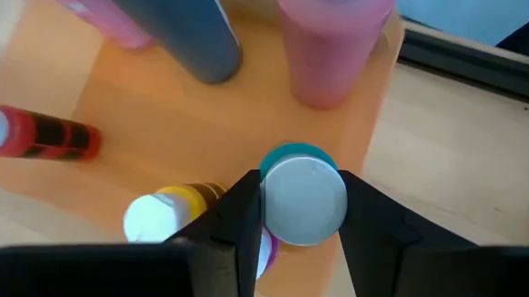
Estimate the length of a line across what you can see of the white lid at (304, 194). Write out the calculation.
Physical size ≈ 2.7 cm
Opposite edges: (301, 157), (309, 244)
Size in the image = √((309 - 301)² + (244 - 157)²) = 87 px
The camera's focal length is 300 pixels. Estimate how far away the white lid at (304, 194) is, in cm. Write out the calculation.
Distance from the camera = focal length × physical size / size in the image = 300 × 2.7 / 87 = 9.3 cm
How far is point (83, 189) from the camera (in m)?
0.255
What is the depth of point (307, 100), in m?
0.223
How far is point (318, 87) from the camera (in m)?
0.182
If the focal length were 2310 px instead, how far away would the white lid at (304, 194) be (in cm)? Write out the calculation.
Distance from the camera = focal length × physical size / size in the image = 2310 × 2.7 / 87 = 71.7 cm
